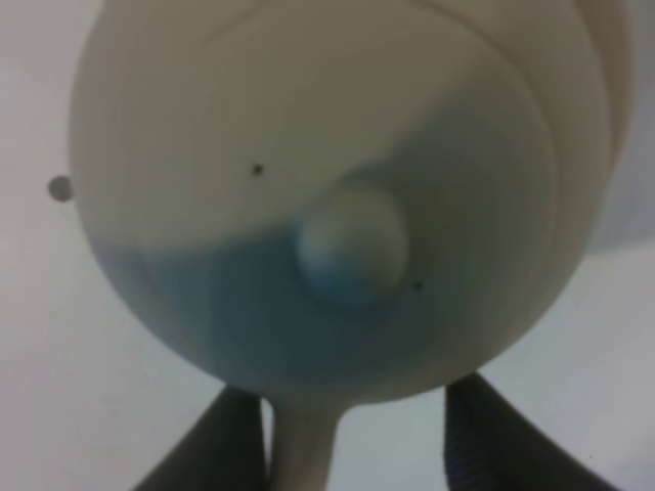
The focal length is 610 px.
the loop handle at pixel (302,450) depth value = 106 mm
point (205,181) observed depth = 83 mm
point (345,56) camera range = 78 mm
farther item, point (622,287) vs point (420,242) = Point (622,287)
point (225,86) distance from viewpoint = 80 mm
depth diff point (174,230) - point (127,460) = -112 mm
